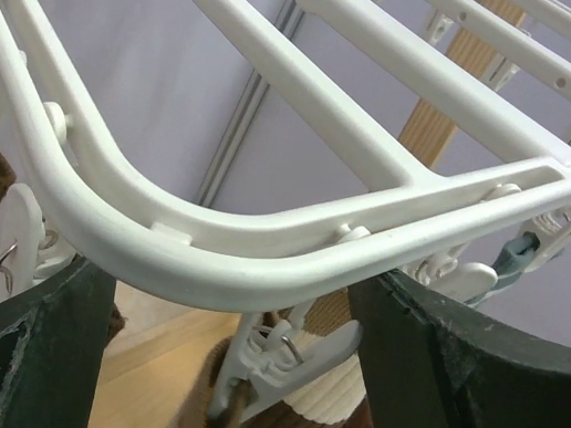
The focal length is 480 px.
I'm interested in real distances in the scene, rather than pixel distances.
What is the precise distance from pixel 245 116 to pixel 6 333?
0.770m

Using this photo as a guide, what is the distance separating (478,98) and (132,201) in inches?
6.51

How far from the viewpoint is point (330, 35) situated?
0.741 metres

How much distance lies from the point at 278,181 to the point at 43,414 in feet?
2.508

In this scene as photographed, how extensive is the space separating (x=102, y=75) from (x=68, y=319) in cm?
48.0

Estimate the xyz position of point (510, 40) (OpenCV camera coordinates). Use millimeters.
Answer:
(124, -97, 276)

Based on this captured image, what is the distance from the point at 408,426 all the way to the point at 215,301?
0.047 meters

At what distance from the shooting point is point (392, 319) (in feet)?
0.357

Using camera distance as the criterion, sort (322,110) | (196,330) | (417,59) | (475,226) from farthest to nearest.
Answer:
1. (196,330)
2. (417,59)
3. (322,110)
4. (475,226)

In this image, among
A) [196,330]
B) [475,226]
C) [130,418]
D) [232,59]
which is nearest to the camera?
[475,226]

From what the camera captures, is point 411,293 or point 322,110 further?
point 322,110

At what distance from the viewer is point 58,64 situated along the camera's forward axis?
0.120m

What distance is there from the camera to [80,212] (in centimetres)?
8.9

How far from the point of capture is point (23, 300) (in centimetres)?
9.3

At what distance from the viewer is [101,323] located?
0.417ft

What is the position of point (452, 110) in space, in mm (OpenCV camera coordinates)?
(72, -46, 216)

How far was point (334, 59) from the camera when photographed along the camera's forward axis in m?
0.748

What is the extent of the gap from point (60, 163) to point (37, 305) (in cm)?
2.9

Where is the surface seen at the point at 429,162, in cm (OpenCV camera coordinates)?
(15.1, -5.6, 52.7)

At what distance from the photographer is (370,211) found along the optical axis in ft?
0.387

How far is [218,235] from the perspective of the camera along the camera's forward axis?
99 mm

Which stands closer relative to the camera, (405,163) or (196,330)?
(405,163)

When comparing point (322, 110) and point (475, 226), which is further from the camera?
point (322, 110)
